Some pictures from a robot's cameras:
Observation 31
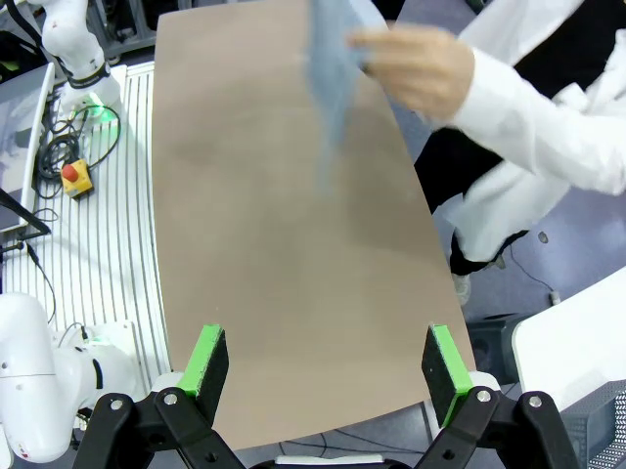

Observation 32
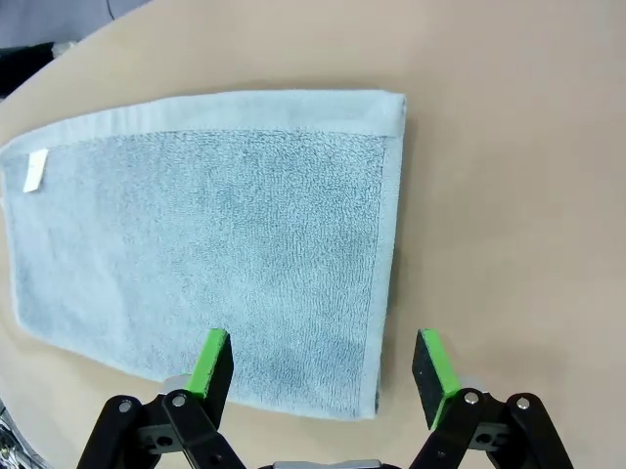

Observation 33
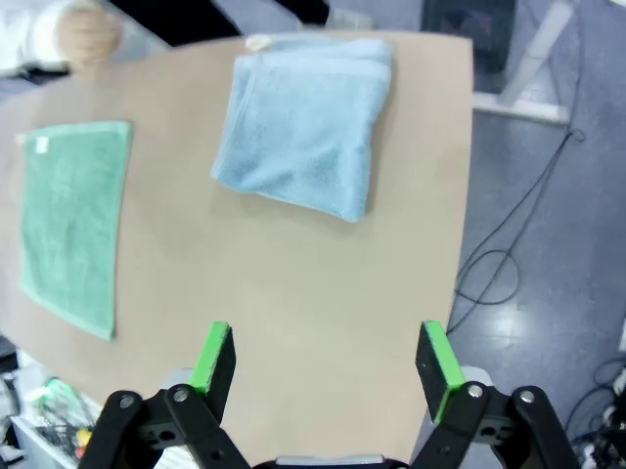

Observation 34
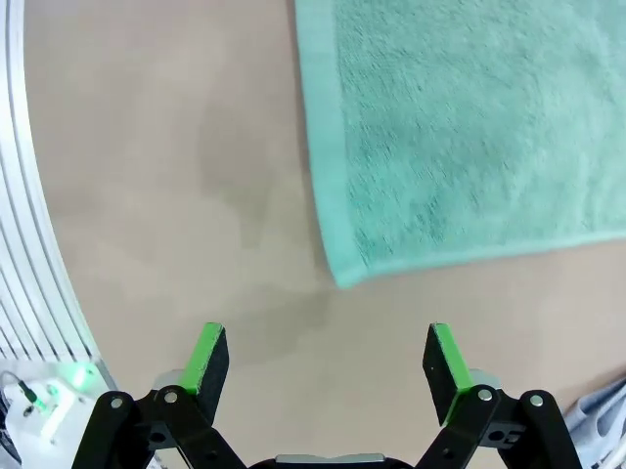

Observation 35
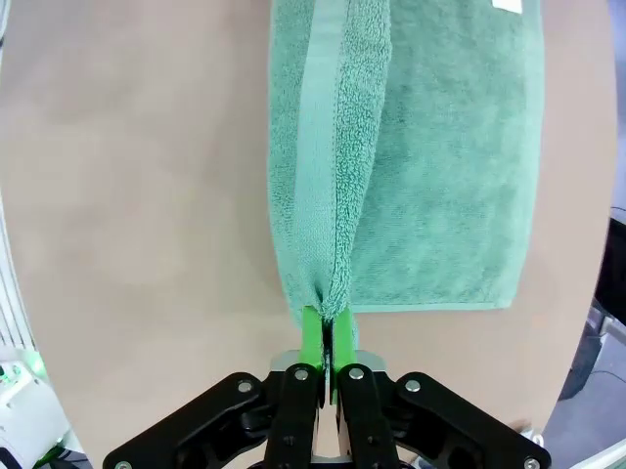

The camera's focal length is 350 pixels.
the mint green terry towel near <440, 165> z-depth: 25 cm.
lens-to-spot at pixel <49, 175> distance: 24 cm.
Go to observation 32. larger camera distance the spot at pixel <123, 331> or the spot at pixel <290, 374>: The spot at pixel <123, 331>.
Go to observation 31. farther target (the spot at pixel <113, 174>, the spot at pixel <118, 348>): The spot at pixel <113, 174>.
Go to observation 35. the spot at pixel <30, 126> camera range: 23 cm.
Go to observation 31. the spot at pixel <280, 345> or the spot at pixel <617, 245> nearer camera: The spot at pixel <280, 345>.
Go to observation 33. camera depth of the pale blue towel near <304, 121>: 36 cm.
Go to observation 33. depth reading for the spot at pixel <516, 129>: 108 cm.
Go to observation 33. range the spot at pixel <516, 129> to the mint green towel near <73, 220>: 132 cm.
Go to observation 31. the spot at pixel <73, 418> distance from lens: 40 cm.
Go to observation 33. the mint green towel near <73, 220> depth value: 50 cm.
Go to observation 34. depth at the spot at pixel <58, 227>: 16 cm.
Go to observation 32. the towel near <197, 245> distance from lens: 19 cm.
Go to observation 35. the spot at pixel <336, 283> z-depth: 14 cm.
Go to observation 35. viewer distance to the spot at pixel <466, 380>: 31 cm.
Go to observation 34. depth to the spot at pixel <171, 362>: 20 cm.
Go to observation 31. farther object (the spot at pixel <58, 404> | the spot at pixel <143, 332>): The spot at pixel <143, 332>.
